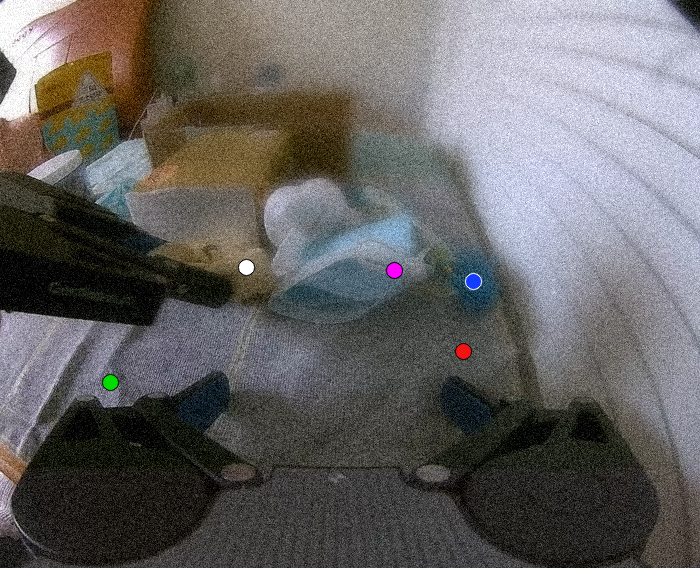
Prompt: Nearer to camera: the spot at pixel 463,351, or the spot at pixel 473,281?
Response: The spot at pixel 463,351.

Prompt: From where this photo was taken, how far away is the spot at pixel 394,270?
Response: 15.7 centimetres.

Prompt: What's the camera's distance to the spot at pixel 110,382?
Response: 14.0 centimetres.

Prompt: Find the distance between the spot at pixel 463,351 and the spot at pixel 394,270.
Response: 6.0 centimetres.

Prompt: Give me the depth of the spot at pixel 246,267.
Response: 18.0 centimetres.

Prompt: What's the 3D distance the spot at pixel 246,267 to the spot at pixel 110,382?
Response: 10.3 centimetres.

